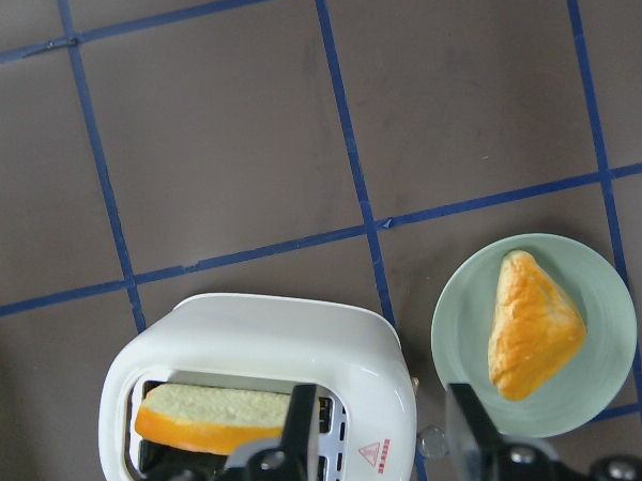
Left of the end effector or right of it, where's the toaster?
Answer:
Left
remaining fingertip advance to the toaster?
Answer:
19.0 cm
